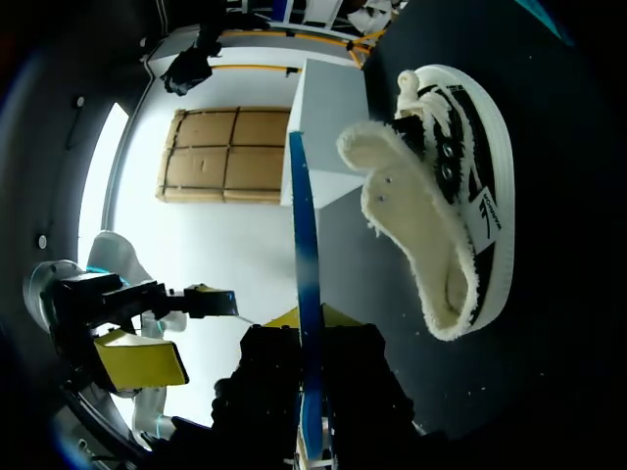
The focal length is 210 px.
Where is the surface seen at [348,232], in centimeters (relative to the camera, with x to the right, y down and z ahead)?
(7.8, 0.0, 47.2)

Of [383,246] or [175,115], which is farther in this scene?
[175,115]

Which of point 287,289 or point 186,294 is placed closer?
point 186,294

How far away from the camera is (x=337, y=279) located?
0.528 meters

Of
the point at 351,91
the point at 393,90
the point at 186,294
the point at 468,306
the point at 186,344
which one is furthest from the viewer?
the point at 186,344

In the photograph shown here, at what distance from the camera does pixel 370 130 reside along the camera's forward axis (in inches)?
4.06

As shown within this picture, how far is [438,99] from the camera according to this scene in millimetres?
111

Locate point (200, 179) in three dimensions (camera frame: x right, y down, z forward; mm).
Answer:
(-844, -392, 1346)

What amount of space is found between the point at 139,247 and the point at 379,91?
6.269 ft

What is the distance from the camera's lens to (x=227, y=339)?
133.9cm

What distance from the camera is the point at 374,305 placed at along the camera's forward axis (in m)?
0.330

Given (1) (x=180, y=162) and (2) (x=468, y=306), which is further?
(1) (x=180, y=162)

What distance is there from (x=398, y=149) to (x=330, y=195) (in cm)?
42.7

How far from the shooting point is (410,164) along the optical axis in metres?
0.094

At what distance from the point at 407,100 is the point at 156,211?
6.050 feet

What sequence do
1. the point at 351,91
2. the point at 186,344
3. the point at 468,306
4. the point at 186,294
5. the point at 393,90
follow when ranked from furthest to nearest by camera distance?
the point at 186,344
the point at 351,91
the point at 393,90
the point at 186,294
the point at 468,306

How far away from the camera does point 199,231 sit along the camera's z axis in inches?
56.23

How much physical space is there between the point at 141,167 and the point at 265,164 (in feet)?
4.038

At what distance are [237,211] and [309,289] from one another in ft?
5.080

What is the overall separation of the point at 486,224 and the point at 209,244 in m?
1.620

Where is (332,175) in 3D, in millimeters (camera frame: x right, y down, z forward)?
(33, -103, 368)

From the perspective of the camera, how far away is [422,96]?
12.0 cm

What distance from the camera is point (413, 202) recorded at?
6.34 inches
